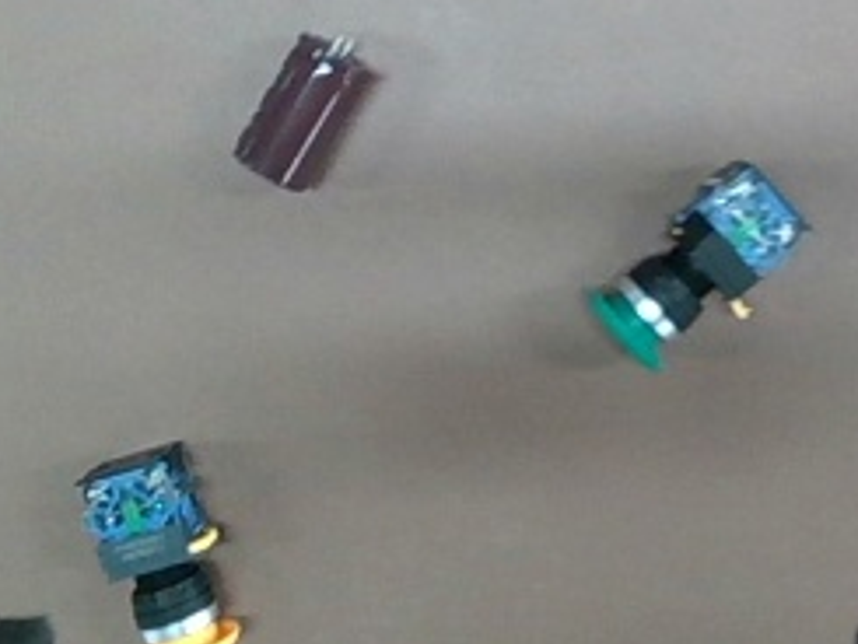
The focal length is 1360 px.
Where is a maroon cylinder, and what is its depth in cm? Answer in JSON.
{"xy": [292, 138], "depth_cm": 47.9}
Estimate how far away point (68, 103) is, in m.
0.500
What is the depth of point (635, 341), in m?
0.482
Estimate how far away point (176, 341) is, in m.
0.510
